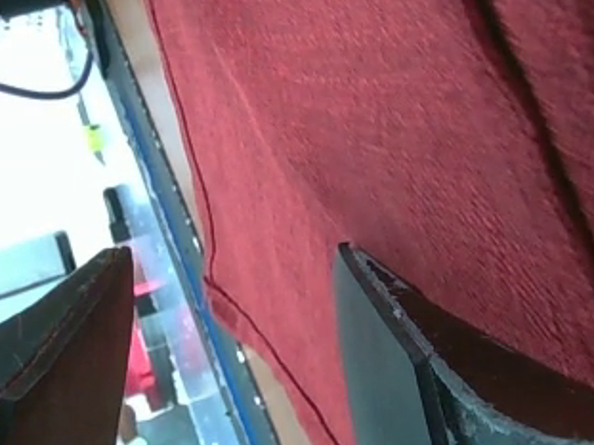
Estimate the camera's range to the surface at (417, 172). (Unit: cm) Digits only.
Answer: 12.0
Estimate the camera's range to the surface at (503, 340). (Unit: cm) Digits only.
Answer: 11.6
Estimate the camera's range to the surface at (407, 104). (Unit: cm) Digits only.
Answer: 11.4
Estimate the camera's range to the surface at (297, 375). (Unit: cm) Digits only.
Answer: 25.2
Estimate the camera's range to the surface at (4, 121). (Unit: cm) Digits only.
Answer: 245.8
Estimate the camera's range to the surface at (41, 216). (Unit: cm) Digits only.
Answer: 256.7
